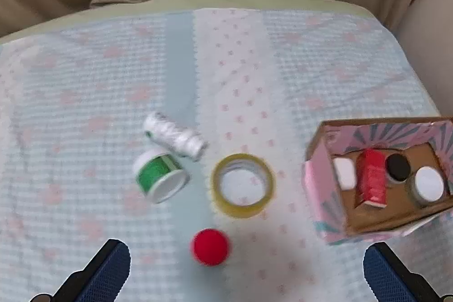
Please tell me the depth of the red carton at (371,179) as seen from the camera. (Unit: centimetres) About 43.0 centimetres.
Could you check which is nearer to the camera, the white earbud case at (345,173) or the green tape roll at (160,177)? The green tape roll.
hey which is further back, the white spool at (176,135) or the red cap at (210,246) The white spool.
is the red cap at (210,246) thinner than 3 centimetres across No.
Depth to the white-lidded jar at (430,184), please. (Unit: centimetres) About 43.3 centimetres.
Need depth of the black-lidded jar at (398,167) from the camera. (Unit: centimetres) About 44.4 centimetres.
